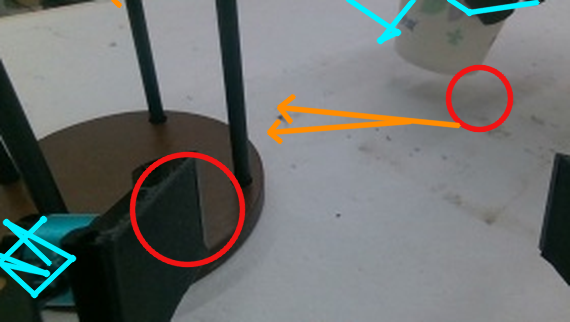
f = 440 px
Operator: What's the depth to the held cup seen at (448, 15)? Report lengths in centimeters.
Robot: 22.7 cm
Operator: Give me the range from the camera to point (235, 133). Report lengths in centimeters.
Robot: 16.6 cm
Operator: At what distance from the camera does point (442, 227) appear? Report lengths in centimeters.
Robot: 17.4 cm
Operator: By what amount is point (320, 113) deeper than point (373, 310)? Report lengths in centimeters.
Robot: 10.3 cm
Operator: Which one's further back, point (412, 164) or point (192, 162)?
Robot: point (412, 164)
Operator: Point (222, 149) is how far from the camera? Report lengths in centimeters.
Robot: 20.0 cm
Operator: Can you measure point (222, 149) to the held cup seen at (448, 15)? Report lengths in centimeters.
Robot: 13.7 cm
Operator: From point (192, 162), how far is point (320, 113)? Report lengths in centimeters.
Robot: 15.4 cm
